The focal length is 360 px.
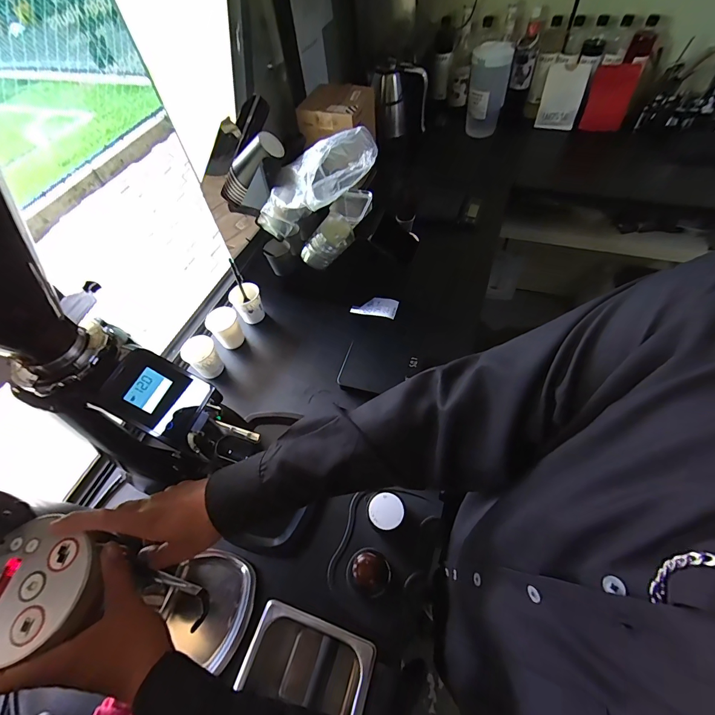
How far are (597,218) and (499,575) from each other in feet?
4.276

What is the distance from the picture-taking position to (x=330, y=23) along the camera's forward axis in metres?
1.055

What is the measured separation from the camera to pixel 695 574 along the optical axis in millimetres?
170

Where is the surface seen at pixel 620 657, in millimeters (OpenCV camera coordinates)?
(142, 162, 196)

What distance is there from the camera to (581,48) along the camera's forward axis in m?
1.186

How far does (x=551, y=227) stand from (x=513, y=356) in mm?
1202

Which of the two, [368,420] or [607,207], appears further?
[607,207]

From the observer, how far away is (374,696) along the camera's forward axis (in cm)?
47.4

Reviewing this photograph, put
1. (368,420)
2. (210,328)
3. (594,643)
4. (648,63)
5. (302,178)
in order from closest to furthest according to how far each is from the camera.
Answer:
1. (594,643)
2. (368,420)
3. (302,178)
4. (210,328)
5. (648,63)

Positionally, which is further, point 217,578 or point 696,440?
point 217,578

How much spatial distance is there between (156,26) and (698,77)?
1739 millimetres

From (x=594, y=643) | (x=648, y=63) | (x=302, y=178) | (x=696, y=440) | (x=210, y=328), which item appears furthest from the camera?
(x=648, y=63)

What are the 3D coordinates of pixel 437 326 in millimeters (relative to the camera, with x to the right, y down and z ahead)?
(489, -192, 2235)

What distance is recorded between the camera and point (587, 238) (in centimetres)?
130.2

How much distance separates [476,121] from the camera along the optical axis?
4.196ft

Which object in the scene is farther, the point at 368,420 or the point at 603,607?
the point at 368,420

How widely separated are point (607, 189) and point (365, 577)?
1.447m

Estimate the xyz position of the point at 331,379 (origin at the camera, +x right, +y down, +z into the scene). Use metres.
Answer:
(-0.056, 0.047, 0.775)

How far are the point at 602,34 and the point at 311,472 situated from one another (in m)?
1.601

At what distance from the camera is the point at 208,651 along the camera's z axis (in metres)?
0.599

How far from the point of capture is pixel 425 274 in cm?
197.6

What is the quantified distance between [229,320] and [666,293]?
750 mm

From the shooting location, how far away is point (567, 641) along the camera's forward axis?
236 mm
